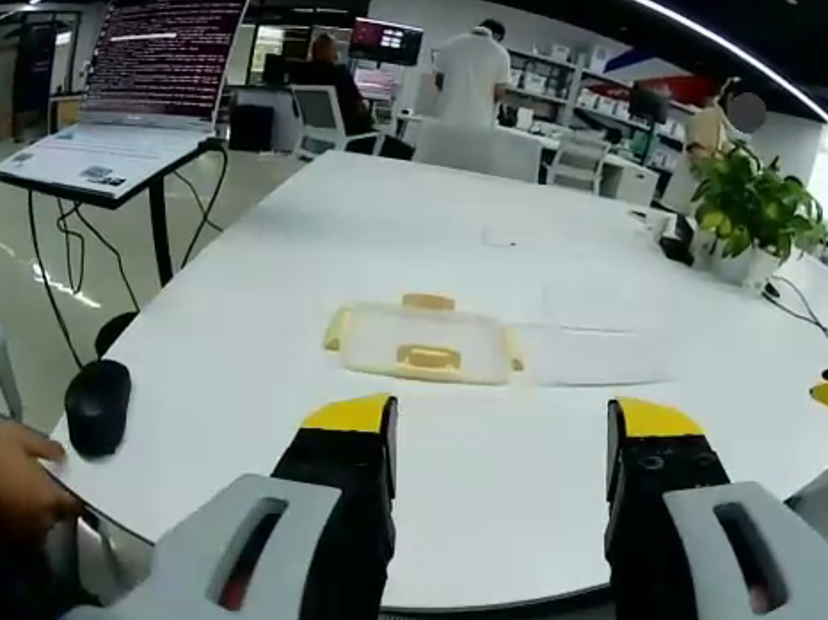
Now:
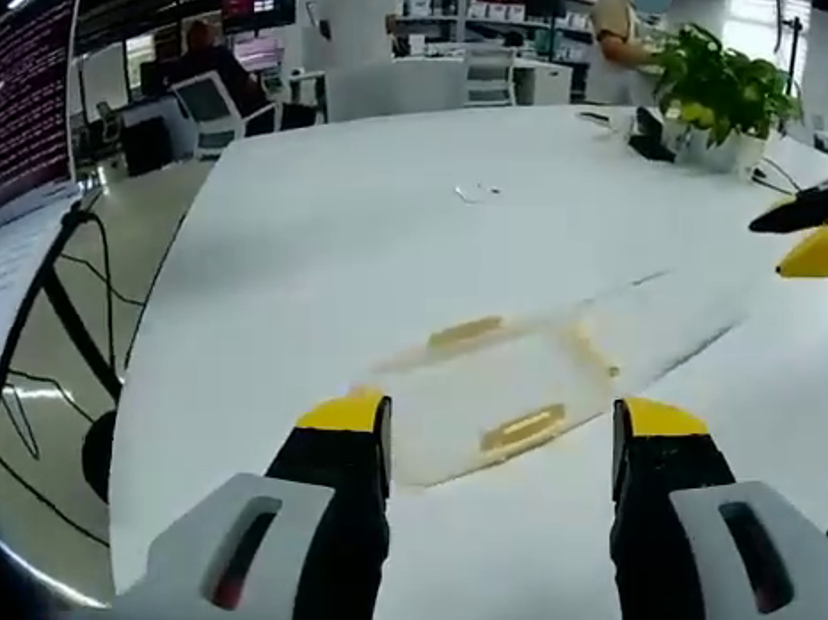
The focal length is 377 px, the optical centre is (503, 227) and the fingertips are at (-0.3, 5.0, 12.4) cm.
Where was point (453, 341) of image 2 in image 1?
[418, 308]
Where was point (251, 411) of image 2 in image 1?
[263, 319]
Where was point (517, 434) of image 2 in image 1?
[422, 359]
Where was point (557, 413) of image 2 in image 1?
[453, 357]
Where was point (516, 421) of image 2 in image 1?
[421, 347]
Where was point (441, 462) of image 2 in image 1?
[369, 361]
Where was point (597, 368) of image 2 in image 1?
[506, 357]
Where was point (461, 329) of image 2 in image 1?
[422, 298]
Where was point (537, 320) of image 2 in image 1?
[485, 320]
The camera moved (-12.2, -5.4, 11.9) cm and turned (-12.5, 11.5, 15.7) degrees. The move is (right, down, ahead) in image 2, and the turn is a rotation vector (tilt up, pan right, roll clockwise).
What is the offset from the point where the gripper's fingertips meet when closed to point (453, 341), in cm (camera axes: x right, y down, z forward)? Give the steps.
In image 1: (418, 308)
Lens distortion: small
Corrected for the turn = (418, 308) rotated by (12.5, -11.5, -15.7) degrees = (354, 259)
Disparity in x = 354 - 453 = -99 px
Pixels from centre = 354 - 503 = -149 px
Depth = (focal length * move right - pixels from centre * move ahead) / disparity = (377 * (-12.2) - (-149) * 11.9) / (-99) = (-4599.4 - (-1773.1)) / (-99) = -2826.3 / (-99) = 28.5 cm
Right of the camera ≈ -3.9 cm
Down from the camera ≈ 9.1 cm
Offset = (right, down, depth) - fingertips = (-3.9, 9.1, 28.5) - (-0.3, 5.0, 12.4) = (-3.6, 4.1, 16.1) cm
Between the fingers? no
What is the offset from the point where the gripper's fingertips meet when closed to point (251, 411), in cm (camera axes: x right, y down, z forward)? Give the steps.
In image 1: (263, 319)
Lens distortion: too large to triangulate
Depth by eye ≈ 21.3 cm
Right of the camera ≈ -19.2 cm
Down from the camera ≈ 14.0 cm
Offset = (right, down, depth) - fingertips = (-19.2, 14.0, 21.3) - (-0.3, 5.0, 12.4) = (-18.9, 9.0, 8.9) cm
Between the fingers? no
